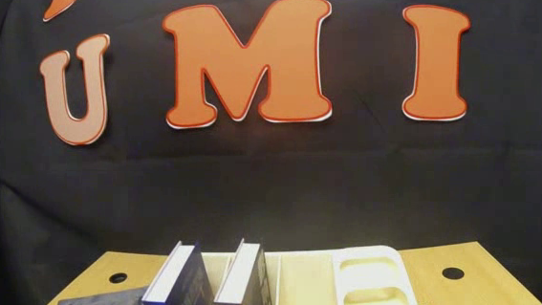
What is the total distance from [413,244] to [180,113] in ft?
2.275

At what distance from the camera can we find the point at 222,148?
0.695 meters

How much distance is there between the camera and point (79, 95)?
695mm

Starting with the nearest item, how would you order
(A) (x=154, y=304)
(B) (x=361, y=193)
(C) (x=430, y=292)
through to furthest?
1. (A) (x=154, y=304)
2. (C) (x=430, y=292)
3. (B) (x=361, y=193)

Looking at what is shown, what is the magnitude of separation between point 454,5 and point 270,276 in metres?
0.744

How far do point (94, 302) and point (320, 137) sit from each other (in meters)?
0.689

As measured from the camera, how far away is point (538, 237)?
2.049 feet

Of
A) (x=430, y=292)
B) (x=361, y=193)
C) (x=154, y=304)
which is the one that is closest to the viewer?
(x=154, y=304)

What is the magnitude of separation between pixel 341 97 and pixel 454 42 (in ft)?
0.976

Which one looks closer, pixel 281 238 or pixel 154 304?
pixel 154 304

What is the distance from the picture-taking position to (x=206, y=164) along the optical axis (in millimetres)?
719

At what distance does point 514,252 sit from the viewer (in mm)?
652

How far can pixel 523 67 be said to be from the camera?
531 millimetres

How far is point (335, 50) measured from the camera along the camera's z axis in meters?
0.596

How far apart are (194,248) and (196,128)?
1.152ft

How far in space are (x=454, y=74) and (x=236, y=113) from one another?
1.607 ft

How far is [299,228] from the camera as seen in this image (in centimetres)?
74.4

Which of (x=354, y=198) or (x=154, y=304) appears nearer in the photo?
(x=154, y=304)

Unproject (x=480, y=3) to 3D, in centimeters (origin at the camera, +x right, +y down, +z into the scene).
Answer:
(45.6, -42.4, 51.3)

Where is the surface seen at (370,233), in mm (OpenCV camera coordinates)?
(249, 233, 721)

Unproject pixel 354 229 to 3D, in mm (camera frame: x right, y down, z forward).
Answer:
(205, 219, 723)

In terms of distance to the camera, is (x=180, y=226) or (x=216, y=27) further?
(x=180, y=226)

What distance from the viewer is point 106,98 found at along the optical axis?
0.692 meters
